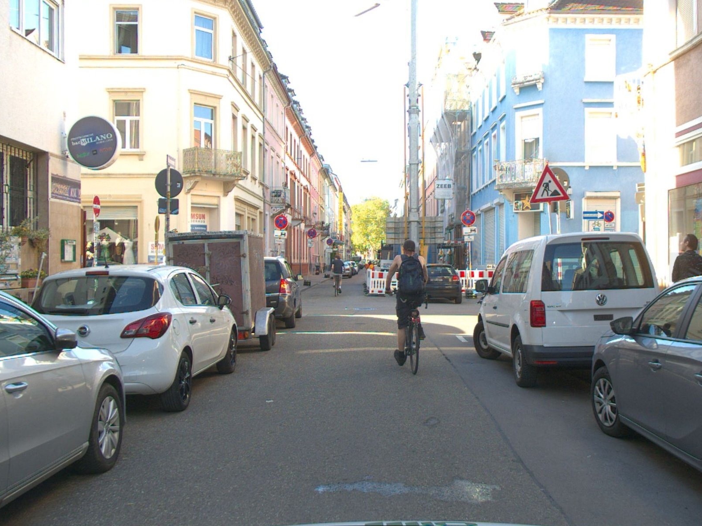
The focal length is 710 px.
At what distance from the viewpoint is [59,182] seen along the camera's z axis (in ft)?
45.1

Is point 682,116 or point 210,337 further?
point 682,116

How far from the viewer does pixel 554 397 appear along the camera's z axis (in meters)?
7.98

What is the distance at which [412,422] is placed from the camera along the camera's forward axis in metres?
6.77

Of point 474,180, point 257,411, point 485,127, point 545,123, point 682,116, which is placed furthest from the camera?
point 474,180

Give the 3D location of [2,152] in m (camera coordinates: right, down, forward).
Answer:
(-5.96, -1.80, 12.41)

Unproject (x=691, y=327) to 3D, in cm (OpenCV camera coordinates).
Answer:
(237, 43, 483)

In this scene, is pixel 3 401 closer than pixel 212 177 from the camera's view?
Yes

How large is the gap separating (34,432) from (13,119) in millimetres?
9378

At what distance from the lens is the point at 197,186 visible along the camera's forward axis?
29.1 m

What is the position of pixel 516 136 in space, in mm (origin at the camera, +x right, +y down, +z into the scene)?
(6968, -5054, 29495)

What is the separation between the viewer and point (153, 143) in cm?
2871

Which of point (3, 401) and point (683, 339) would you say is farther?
point (683, 339)

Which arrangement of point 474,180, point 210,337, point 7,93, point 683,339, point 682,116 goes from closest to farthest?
point 683,339 → point 210,337 → point 7,93 → point 682,116 → point 474,180

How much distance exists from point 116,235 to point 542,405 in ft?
96.5

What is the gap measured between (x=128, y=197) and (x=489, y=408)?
2401cm

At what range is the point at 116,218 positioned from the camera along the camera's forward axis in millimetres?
28981

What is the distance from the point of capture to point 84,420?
4.74 meters

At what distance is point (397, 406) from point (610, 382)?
2.20 meters

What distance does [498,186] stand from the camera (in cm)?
2884

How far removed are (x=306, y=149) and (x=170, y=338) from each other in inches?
2361

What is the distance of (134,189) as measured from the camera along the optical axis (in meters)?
28.7

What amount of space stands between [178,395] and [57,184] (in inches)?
317
